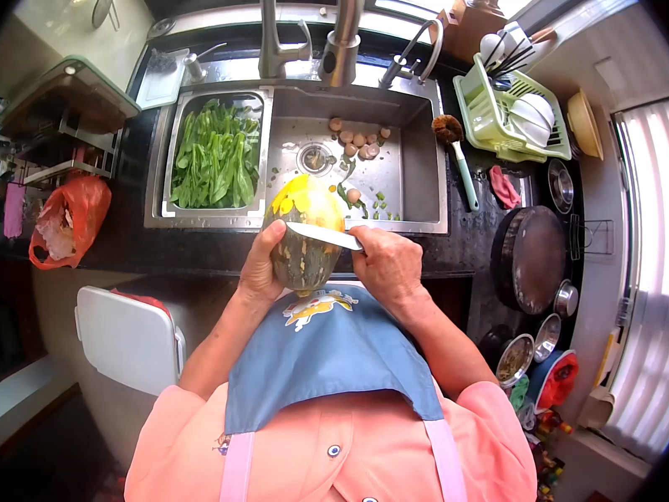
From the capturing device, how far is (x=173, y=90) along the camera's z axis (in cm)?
45.6

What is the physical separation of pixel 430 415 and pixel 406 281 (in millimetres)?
180

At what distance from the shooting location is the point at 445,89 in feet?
1.891

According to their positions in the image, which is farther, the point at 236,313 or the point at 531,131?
the point at 531,131

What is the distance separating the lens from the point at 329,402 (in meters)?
0.208

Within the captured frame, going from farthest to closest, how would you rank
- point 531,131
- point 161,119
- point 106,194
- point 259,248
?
1. point 531,131
2. point 161,119
3. point 106,194
4. point 259,248

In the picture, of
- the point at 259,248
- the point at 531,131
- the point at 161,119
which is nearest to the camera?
the point at 259,248

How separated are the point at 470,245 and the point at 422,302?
0.393 meters

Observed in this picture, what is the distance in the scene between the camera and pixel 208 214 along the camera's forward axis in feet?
1.712

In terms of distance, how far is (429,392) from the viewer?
0.746 feet

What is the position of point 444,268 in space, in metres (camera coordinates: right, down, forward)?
(0.279, 0.045, 0.609)

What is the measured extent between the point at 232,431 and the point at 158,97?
0.715m

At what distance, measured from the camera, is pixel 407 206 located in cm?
79.9

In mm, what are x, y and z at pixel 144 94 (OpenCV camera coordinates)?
(-507, -414, 446)

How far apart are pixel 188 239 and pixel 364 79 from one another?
597 millimetres

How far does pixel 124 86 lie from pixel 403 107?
79.2cm

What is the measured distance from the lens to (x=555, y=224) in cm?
64.7

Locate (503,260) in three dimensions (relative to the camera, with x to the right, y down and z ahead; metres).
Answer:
(0.492, 0.031, 0.631)

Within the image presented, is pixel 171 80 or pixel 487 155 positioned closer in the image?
pixel 171 80

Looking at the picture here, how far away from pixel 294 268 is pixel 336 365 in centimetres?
15.4

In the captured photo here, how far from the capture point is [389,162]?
2.655ft

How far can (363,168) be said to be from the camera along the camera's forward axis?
0.794 meters
